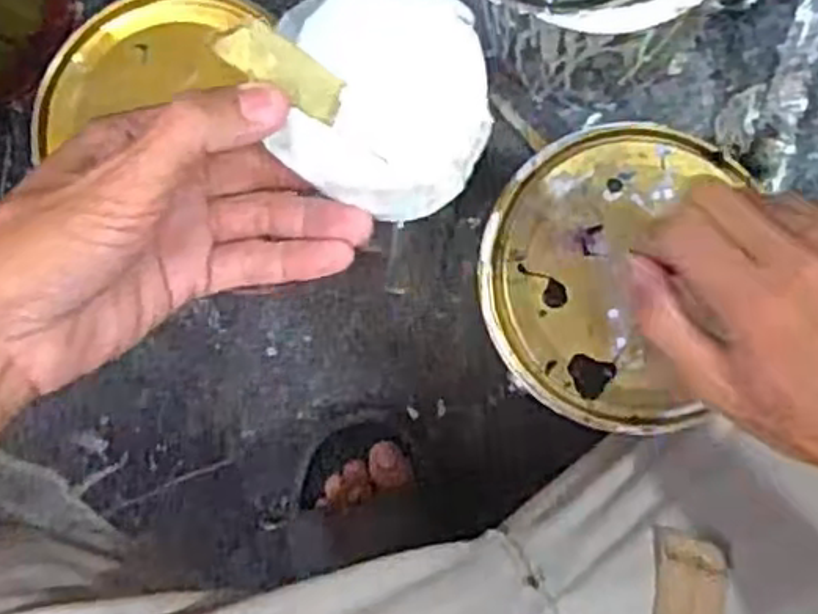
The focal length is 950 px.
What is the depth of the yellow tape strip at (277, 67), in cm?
33.2
